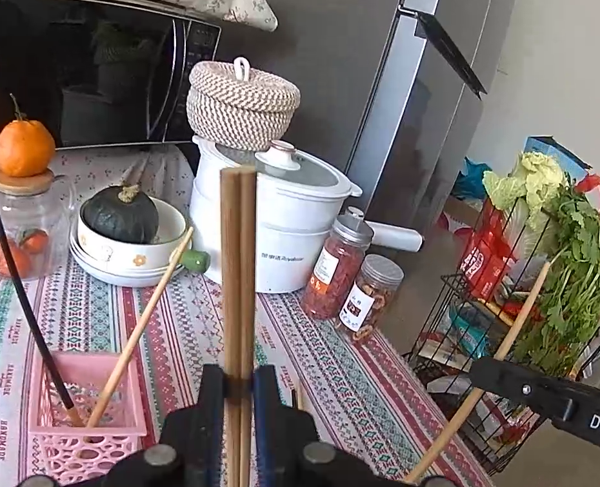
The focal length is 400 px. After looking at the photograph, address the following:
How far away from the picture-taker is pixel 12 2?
338 millimetres

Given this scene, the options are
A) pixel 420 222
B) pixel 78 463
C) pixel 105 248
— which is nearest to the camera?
pixel 78 463

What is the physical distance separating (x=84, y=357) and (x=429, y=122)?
2.741ft

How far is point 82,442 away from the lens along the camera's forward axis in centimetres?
19.9

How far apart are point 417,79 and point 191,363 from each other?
2.018 feet

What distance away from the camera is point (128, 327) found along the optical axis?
1.369 ft

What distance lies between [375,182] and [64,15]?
600 millimetres

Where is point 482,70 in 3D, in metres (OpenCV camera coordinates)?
(0.583, -0.538, 1.059)

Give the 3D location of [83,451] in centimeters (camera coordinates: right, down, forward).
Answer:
(-14.0, 13.7, 20.8)

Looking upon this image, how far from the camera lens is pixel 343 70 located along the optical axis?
0.732m

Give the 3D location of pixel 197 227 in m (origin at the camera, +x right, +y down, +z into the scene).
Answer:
(-0.143, -0.024, 0.545)

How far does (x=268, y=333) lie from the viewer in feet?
1.649

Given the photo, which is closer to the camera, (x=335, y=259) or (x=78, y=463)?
(x=78, y=463)

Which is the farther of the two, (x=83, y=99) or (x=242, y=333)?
(x=83, y=99)

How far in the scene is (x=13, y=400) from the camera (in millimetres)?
268

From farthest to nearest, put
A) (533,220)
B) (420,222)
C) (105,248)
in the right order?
1. (420,222)
2. (533,220)
3. (105,248)

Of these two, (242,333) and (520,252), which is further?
(520,252)

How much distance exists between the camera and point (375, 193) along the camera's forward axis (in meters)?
0.759

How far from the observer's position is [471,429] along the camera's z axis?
0.587m

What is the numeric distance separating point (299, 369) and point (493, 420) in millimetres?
365

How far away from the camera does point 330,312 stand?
1.860ft

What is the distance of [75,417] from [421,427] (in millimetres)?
384

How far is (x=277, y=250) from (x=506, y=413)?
17.72 inches
